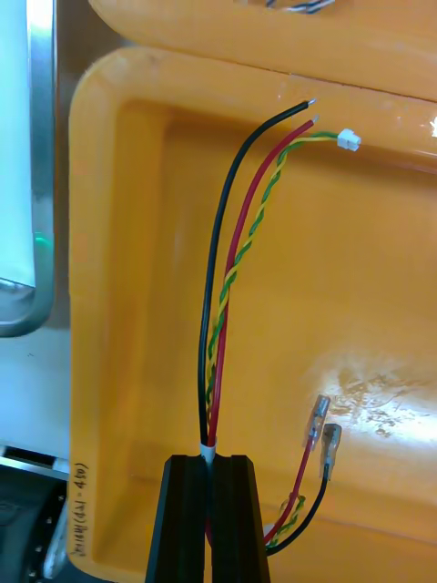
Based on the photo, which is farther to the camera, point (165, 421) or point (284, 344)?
point (165, 421)

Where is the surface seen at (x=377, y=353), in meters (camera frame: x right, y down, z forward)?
(0.103, 0.039, 0.221)

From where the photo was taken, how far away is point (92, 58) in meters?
0.172

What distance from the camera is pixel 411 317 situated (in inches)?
8.22

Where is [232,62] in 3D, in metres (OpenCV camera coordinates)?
(0.007, -0.070, 0.110)

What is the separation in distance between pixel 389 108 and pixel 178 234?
12.1 cm

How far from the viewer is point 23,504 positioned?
507 millimetres

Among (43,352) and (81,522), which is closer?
(81,522)

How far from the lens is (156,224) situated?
0.662ft

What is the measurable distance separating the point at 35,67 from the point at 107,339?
0.120 m

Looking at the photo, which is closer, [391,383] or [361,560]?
[391,383]

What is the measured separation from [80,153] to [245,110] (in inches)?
2.31

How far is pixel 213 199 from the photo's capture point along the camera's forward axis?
193 millimetres

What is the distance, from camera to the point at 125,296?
18.7 cm

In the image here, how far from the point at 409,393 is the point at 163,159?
0.682 feet

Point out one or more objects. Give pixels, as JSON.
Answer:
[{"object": "black wire", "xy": [212, 259]}]

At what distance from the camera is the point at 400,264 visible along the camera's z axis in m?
0.197

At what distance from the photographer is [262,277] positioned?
208mm
